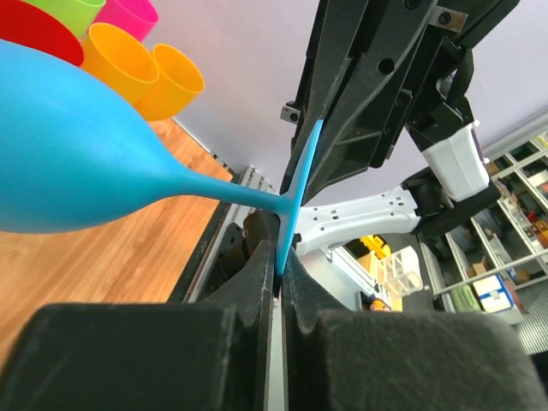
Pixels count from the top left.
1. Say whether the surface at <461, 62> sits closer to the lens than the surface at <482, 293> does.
yes
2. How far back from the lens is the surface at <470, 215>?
47.6 cm
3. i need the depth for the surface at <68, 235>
39.6 cm
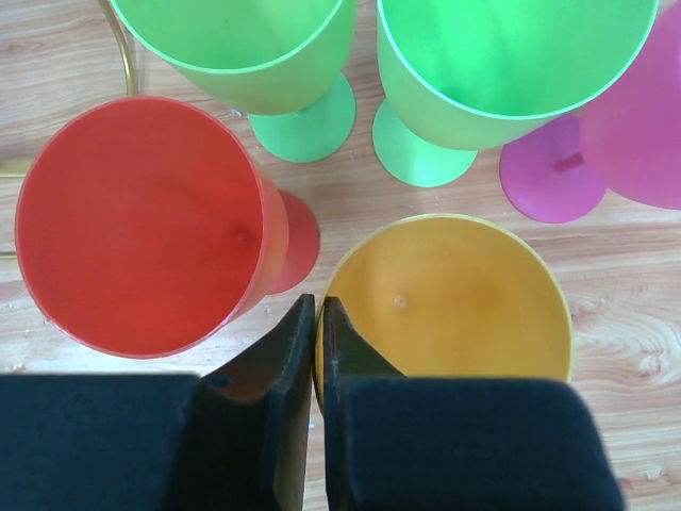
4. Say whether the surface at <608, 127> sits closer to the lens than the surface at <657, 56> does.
no
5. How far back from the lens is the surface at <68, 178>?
14.2 cm
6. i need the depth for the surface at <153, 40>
13.9 cm
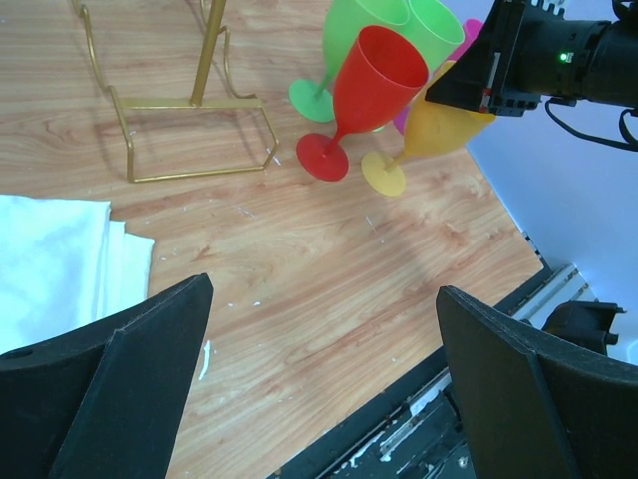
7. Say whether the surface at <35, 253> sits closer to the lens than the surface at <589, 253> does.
yes
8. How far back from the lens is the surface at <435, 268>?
51.7 cm
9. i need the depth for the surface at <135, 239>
34.4 cm
